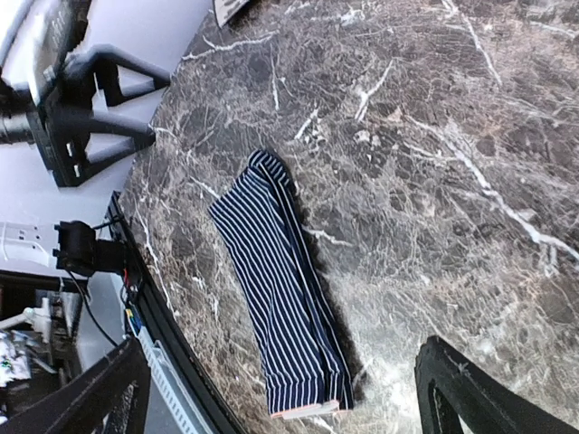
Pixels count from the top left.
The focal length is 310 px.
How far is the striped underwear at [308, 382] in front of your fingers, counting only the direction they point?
8.6 cm
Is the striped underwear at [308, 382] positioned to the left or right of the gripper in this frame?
right
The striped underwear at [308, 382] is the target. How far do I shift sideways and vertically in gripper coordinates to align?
2.2 cm right; 13.3 cm down
